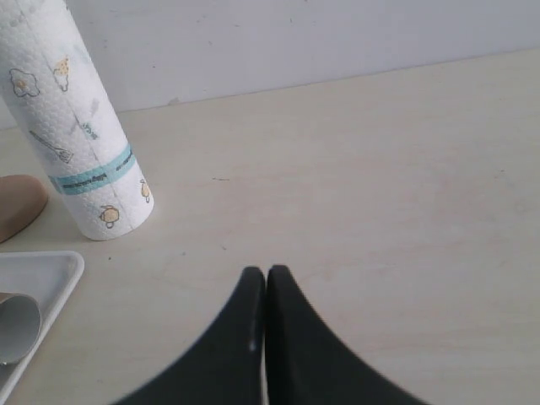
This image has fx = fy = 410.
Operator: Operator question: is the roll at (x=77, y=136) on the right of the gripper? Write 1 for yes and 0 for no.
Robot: 0
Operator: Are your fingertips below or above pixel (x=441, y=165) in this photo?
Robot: below
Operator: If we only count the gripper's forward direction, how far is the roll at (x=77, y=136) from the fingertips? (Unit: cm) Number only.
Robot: 26.3
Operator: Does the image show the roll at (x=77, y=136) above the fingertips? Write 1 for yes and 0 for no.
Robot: 1
